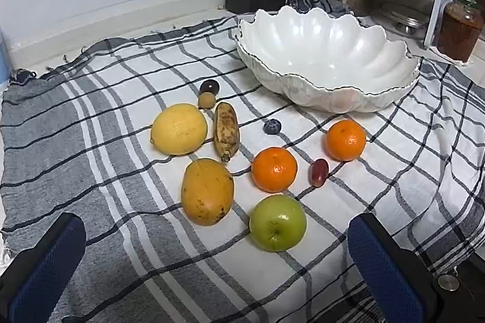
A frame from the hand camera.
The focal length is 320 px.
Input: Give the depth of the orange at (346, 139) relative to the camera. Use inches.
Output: 13 in
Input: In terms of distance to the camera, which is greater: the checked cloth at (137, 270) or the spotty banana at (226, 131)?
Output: The spotty banana
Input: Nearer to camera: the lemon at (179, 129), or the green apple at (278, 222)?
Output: The green apple
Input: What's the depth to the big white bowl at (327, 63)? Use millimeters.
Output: 516 mm
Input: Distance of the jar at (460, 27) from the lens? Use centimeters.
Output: 52 cm
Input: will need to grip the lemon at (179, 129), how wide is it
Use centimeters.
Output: 6 cm
